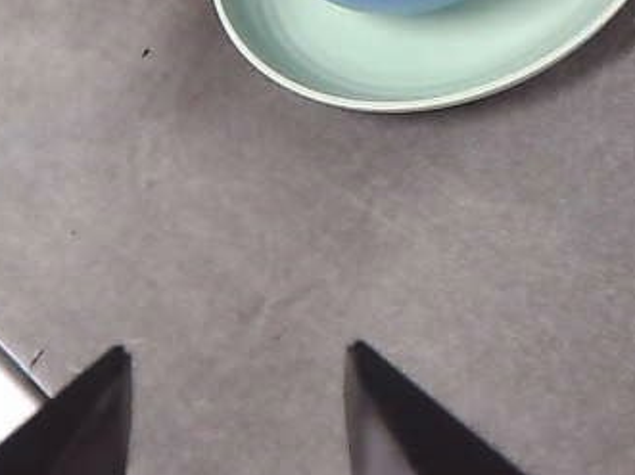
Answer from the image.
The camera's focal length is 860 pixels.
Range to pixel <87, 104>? Approximately 16.7 inches.
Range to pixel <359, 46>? Approximately 15.1 inches.
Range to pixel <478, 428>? Approximately 12.5 inches.
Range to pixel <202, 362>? Approximately 14.1 inches.
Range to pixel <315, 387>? Approximately 13.4 inches.
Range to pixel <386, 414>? Approximately 4.0 inches.
